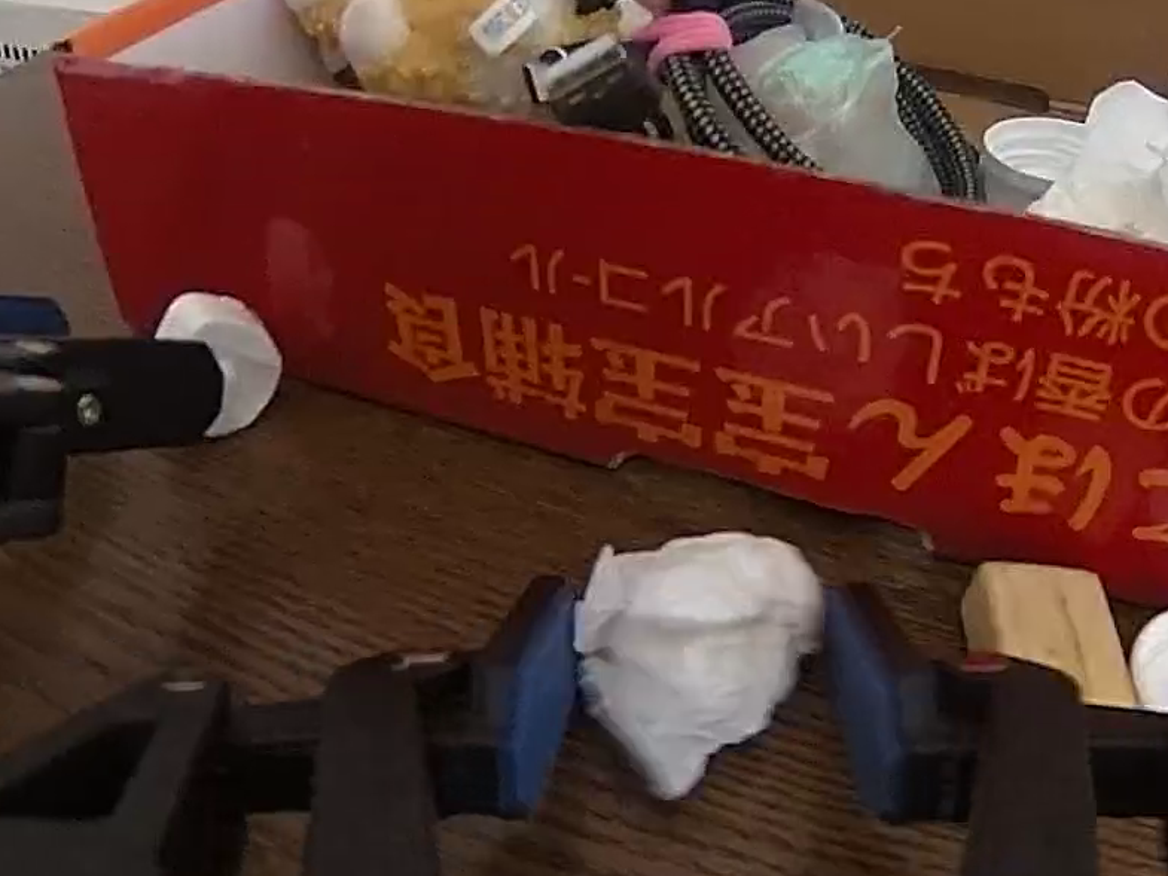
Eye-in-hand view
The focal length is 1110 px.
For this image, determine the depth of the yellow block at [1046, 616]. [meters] About 0.161 m.
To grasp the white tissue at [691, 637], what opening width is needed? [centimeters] About 3.5 cm.
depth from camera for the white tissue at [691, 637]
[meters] About 0.138 m.
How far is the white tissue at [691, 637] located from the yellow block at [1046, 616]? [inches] About 2.3 in.
